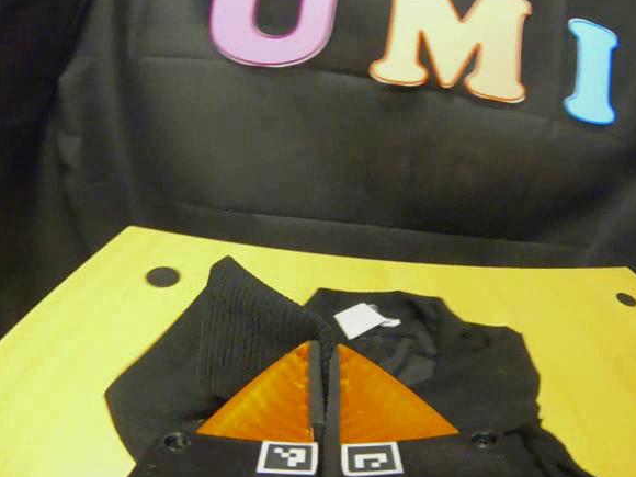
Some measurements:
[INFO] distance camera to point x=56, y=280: 699 mm
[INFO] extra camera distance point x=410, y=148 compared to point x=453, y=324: 247 mm
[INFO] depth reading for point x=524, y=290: 525 mm
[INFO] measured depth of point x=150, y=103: 676 mm
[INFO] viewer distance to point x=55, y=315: 342 mm
